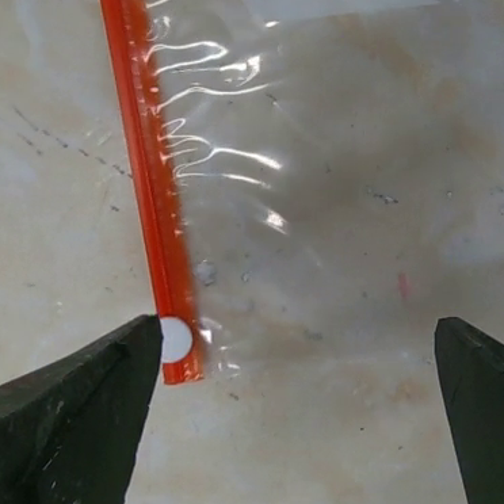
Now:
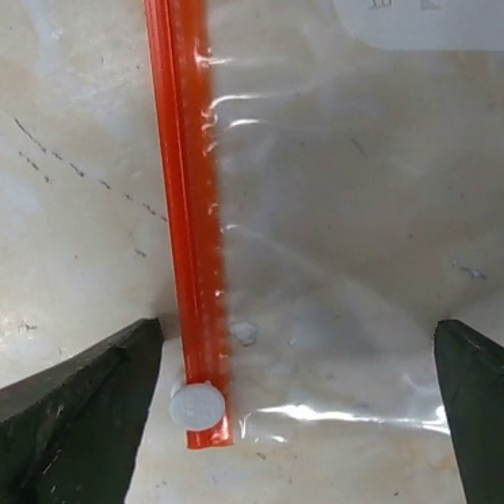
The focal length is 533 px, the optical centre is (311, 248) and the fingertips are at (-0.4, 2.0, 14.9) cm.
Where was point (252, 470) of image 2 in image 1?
[228, 413]
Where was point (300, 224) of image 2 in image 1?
[237, 169]
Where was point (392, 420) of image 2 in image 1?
[345, 350]
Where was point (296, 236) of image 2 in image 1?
[235, 180]
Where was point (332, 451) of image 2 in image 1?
[296, 387]
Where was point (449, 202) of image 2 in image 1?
[353, 138]
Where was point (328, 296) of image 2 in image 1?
[269, 232]
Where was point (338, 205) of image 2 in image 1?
[265, 150]
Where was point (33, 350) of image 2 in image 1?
[33, 305]
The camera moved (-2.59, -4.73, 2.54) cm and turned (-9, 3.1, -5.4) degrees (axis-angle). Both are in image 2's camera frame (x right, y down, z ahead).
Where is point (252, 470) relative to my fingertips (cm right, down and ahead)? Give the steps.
Match in image 1: (228, 413)
Lens distortion: small
Without the rotation = (228, 413) rotated by (9, -3.1, 5.4) degrees = (191, 317)
Parallax in y = 317 - 470 = -153 px
Pixels from centre = 317 - 248 = 69 px
Depth = (focal length · move down - pixels from centre · move ahead) / parallax = (533 · (-4.73) - 69 · 2.54) / (-153) = (-2521.09 - 175.26) / (-153) = -2696.35 / (-153) = 17.6 cm
Right of the camera = (x - centre x) · depth / focal length = (252 - 311) · 17.6 / 533 = -1.9 cm
Down from the camera = (y - centre y) · depth / focal length = (470 - 248) · 17.6 / 533 = 7.3 cm
From the fingertips = (right, down, depth) - fingertips = (-1.9, 7.3, 17.6) - (-0.4, 2.0, 14.9) = (-1.5, 5.3, 2.7) cm
Would the fingertips close on that exact spot? no
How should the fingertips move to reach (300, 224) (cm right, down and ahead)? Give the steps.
Match in image 1: (237, 169)
Lens distortion: small
Without the rotation = (237, 169) rotated by (9, -3.1, 5.4) degrees = (216, 71)
Parallax in y = 71 - 224 = -153 px
Pixels from centre = 71 - 248 = -177 px
Depth = (focal length · move down - pixels from centre · move ahead) / parallax = (533 · (-4.73) - (-177) · 2.54) / (-153) = (-2521.09 - (-449.58)) / (-153) = -2071.51 / (-153) = 13.5 cm
Right of the camera = (x - centre x) · depth / focal length = (300 - 311) · 13.5 / 533 = -0.3 cm
Down from the camera = (y - centre y) · depth / focal length = (224 - 248) · 13.5 / 533 = -0.6 cm
From the fingertips = (right, down, depth) - fingertips = (-0.3, -0.6, 13.5) - (-0.4, 2.0, 14.9) = (0.1, -2.6, -1.4) cm
Would the fingertips close on that exact spot? no
